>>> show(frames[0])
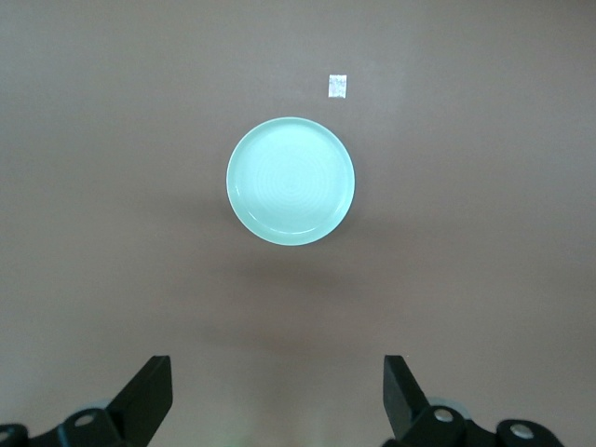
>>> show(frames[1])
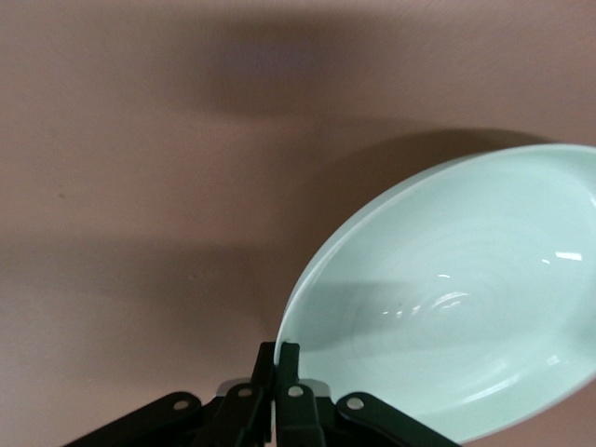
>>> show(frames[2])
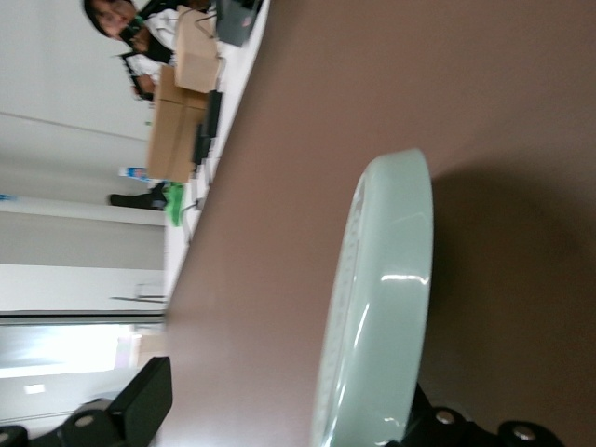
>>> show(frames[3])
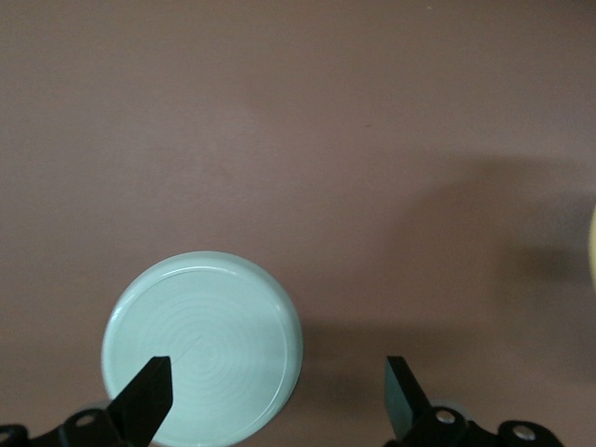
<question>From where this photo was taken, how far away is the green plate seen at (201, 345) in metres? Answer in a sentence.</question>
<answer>The green plate seen at (201, 345) has a depth from the camera of 0.314 m.</answer>
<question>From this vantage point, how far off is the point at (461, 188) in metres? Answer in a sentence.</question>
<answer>In this image, the depth of the point at (461, 188) is roughly 0.356 m.</answer>
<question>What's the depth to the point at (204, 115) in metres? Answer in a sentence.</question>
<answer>Looking through the camera, the point at (204, 115) is about 0.346 m away.</answer>
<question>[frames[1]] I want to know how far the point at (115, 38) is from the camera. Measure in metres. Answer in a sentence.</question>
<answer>As far as I can tell, the point at (115, 38) is 0.138 m from the camera.</answer>
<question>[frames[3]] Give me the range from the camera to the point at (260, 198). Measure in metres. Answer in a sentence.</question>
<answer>The camera's distance to the point at (260, 198) comes out to 0.348 m.</answer>
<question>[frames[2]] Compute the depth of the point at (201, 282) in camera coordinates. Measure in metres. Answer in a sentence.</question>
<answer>The estimated depth of the point at (201, 282) from the camera is 0.802 m.</answer>
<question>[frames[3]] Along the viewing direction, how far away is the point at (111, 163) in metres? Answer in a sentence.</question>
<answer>The distance between the lens and the point at (111, 163) is 0.338 m.</answer>
